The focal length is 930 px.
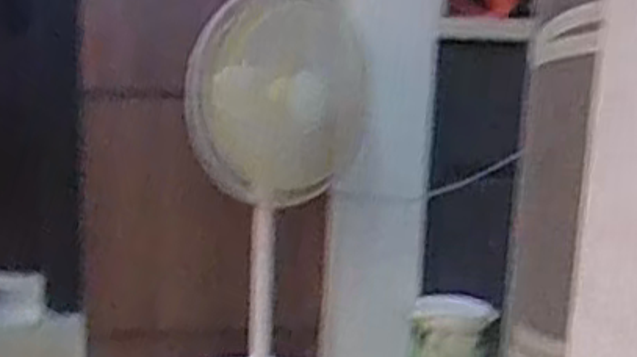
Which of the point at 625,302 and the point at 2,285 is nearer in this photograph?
the point at 625,302

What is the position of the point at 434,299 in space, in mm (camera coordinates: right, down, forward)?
(281, 295, 2272)

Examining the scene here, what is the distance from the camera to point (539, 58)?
139.4cm

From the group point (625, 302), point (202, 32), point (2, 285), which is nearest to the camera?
point (625, 302)

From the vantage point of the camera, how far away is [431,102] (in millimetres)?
2198

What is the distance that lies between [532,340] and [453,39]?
36.04 inches

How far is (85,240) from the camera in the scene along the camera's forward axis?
244.5cm

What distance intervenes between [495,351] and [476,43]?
0.72 meters

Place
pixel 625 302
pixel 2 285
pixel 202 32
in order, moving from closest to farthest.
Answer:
pixel 625 302 → pixel 202 32 → pixel 2 285

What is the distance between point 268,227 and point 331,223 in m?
0.29

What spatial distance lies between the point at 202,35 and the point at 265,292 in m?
0.59

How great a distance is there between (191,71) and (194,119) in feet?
0.51

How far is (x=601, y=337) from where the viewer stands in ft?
3.24

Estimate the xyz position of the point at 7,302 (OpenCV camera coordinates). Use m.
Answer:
(-0.848, 0.338, 2.487)

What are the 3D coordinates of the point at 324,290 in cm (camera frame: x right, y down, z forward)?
(1.6, 29.1, 241.3)

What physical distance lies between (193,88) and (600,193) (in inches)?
44.15

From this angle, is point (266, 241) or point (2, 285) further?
point (2, 285)

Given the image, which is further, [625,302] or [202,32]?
[202,32]

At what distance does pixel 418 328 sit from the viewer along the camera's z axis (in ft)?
6.97

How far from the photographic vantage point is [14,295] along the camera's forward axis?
2466 mm

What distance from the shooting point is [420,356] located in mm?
2198

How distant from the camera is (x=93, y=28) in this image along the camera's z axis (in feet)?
7.07

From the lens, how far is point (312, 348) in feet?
8.36
